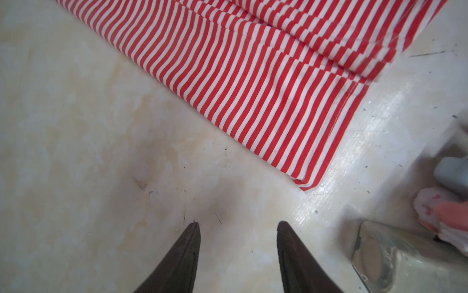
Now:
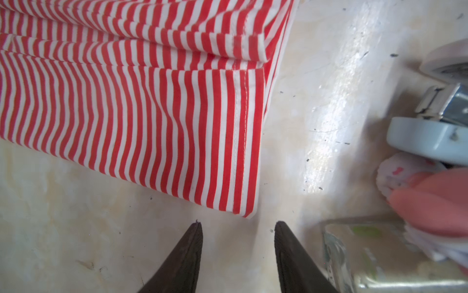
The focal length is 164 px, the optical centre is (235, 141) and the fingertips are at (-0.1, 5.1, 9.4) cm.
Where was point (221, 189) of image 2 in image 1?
[297, 161]
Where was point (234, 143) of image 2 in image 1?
[321, 130]
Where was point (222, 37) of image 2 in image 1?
[356, 55]
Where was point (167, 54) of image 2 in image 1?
[300, 49]
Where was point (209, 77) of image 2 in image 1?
[326, 77]
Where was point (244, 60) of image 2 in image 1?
[359, 75]
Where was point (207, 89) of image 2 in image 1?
[318, 84]
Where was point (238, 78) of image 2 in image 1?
[348, 86]
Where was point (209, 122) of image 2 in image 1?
[308, 108]
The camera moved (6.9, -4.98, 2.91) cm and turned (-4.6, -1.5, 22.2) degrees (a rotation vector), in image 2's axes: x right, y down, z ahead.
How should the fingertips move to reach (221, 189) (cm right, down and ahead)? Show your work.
In image 1: (297, 161)
Lens distortion: small
With the camera's turn undone = (297, 161) rotated by (4.6, 1.5, -22.2) degrees = (302, 122)
Parallax in x = 302 − 221 = 81 px
Pixels from centre = 302 − 235 = 67 px
Depth = (focal length × move right − pixels from centre × move ahead) / parallax = (164 × 6.9 − 67 × 2.91) / 81 = (1131.6 − 194.97) / 81 = 936.63 / 81 = 11.6 cm
Right of the camera ≈ -1.0 cm
Down from the camera ≈ 3.2 cm
From the fingertips = (right, down, depth) − fingertips = (-1.0, 3.2, 11.6) − (-0.1, 5.1, 9.4) = (-0.9, -1.9, 2.2) cm
Would closing now pinch that exact spot? no
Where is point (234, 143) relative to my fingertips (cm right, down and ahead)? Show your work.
In image 1: (321, 130)
Lens distortion: small
With the camera's turn undone = (321, 130) rotated by (4.6, 1.5, -22.2) degrees = (314, 83)
Parallax in x = 314 − 234 = 80 px
Pixels from centre = 314 − 235 = 79 px
Depth = (focal length × move right − pixels from centre × move ahead) / parallax = (164 × 6.9 − 79 × 2.91) / 80 = (1131.6 − 229.89) / 80 = 901.71 / 80 = 11.3 cm
Right of the camera = (x − centre x) × depth / focal length = (234 − 235) × 11.3 / 164 = -0.1 cm
Down from the camera = (y − centre y) × depth / focal length = (143 − 141) × 11.3 / 164 = 0.1 cm
From the fingertips = (right, down, depth) − fingertips = (-0.1, 0.1, 11.3) − (-0.1, 5.1, 9.4) = (0.0, -5.0, 1.9) cm
Would closing now pinch that exact spot? no
